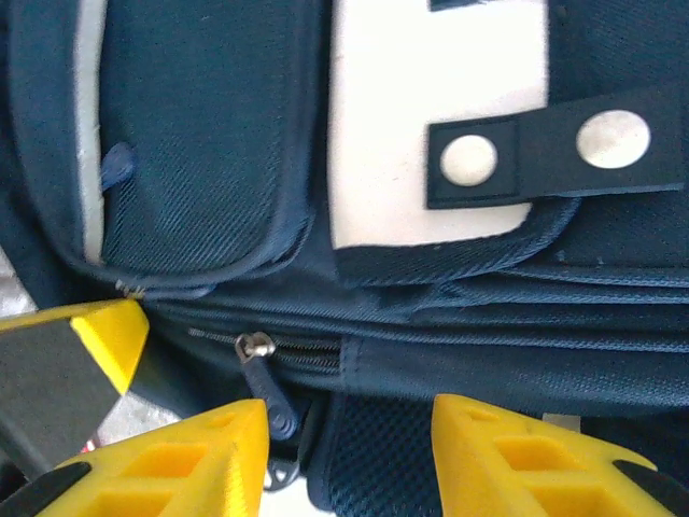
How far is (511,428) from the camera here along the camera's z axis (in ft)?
0.242

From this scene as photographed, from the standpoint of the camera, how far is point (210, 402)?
18.4 cm

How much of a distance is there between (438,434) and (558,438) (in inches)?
1.04

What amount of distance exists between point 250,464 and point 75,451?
0.264ft

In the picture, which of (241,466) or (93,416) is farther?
(93,416)

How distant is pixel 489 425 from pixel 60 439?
4.84 inches

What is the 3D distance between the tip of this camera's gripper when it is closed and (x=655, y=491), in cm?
5.5

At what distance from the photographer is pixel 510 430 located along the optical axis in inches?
2.89

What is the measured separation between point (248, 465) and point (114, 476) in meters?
0.024

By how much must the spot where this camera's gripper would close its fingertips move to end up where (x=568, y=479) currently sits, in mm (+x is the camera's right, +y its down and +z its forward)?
(30, -4, -35)

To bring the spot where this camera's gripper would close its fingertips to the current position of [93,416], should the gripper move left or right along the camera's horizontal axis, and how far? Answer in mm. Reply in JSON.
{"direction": "left", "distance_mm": 84}

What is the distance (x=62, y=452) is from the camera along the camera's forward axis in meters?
0.123

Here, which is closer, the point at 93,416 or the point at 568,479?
the point at 568,479

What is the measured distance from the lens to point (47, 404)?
0.125m

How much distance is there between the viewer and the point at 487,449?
67 mm

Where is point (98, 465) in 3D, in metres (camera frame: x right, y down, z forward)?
(-0.038, 0.032, 0.064)

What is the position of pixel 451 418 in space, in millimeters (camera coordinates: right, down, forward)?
(20, 31, 80)

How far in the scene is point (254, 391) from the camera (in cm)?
16.5

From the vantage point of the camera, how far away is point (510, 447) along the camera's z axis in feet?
0.235

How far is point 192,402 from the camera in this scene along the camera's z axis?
178 mm

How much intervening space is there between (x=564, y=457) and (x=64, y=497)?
0.074 m

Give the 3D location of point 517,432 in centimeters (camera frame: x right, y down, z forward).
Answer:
(3.0, 3.0, 7.2)
